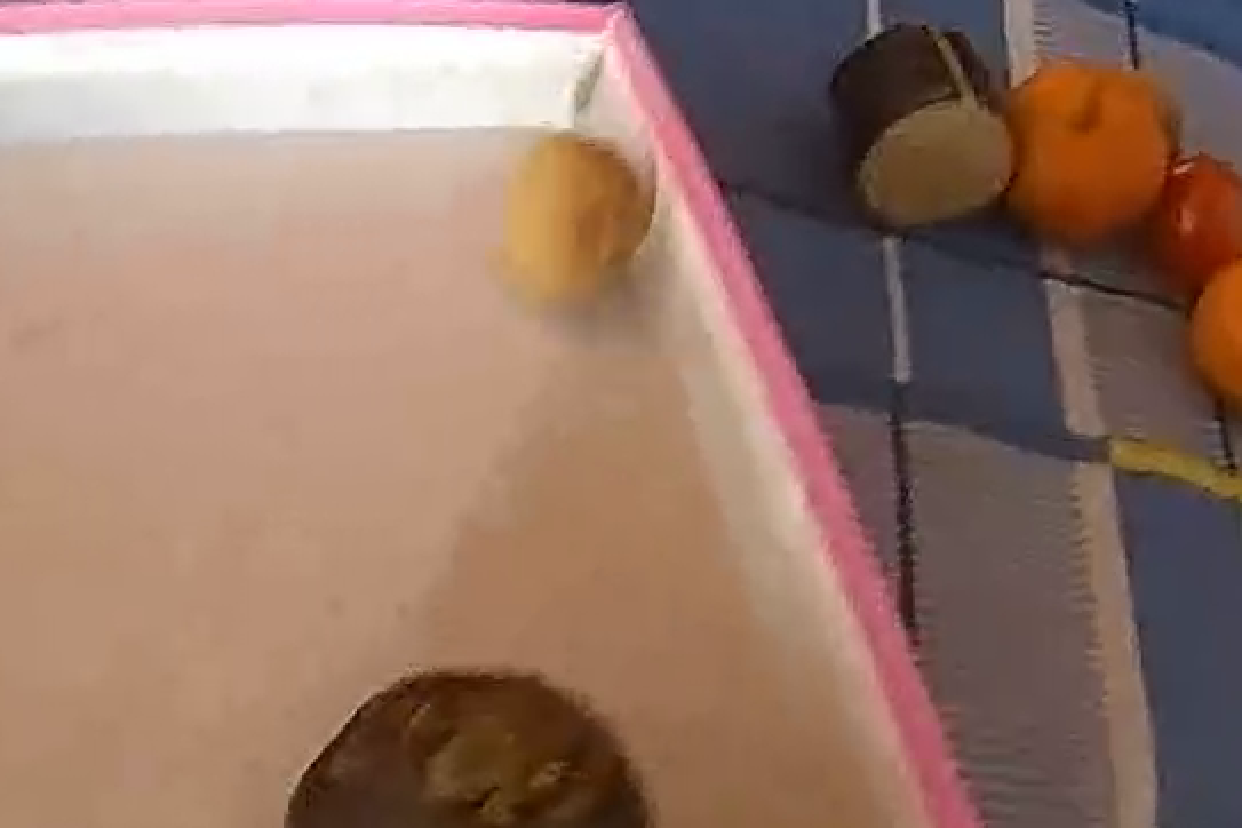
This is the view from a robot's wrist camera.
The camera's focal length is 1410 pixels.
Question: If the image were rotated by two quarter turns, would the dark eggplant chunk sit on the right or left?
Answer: left

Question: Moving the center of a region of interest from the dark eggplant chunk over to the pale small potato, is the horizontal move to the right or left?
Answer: left

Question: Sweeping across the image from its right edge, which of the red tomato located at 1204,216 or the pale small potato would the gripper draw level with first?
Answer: the red tomato

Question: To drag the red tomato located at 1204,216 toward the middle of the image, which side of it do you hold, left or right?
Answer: left

